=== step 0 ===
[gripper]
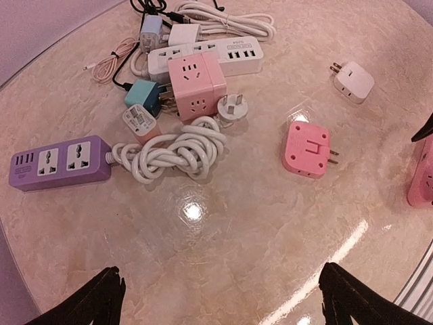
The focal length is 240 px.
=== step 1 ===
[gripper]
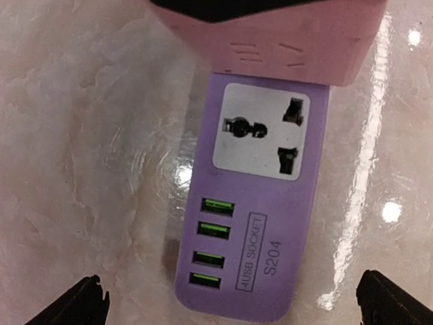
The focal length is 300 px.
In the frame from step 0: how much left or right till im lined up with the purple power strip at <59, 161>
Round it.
left: 19 cm

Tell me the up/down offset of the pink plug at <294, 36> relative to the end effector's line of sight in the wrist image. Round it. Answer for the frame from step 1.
up: 8 cm

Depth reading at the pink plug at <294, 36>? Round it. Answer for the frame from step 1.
approx. 7 cm

